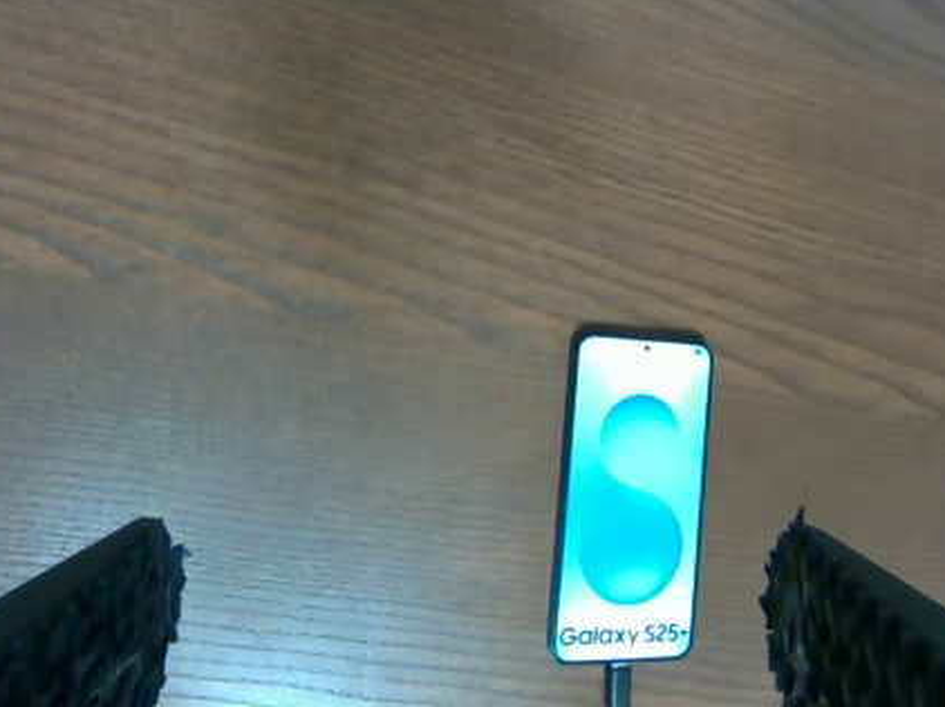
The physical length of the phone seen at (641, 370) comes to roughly 158 millimeters.
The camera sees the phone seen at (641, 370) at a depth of 355 millimeters.
